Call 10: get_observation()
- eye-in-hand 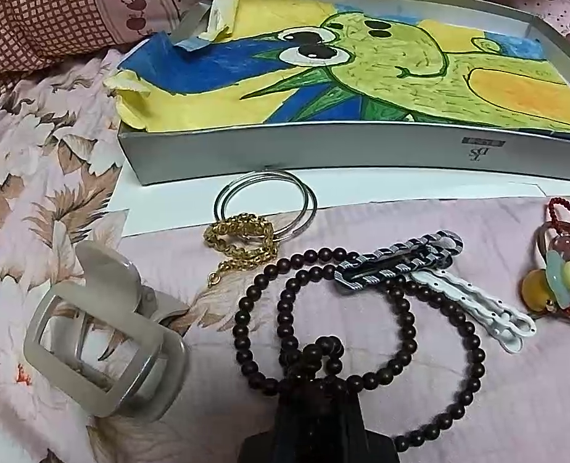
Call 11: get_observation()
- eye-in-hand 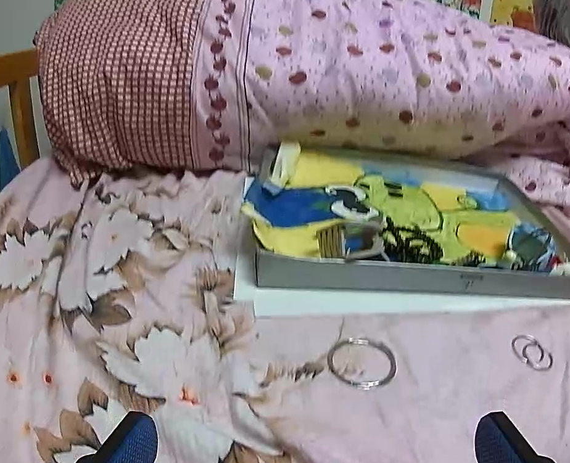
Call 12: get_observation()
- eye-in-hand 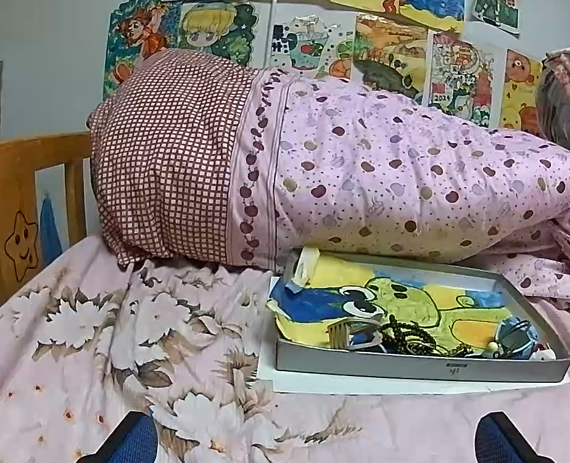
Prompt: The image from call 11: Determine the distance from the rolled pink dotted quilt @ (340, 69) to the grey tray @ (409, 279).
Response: 263 mm

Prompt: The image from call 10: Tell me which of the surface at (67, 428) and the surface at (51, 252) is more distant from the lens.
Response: the surface at (51, 252)

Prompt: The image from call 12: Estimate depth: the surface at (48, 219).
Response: 1182 mm

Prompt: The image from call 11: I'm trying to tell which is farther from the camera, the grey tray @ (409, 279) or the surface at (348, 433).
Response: the grey tray @ (409, 279)

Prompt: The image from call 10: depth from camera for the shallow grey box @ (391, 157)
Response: 183 mm

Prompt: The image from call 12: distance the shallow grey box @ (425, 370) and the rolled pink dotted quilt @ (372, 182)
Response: 268 mm

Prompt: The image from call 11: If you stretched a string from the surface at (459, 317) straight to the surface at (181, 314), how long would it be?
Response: 220 mm

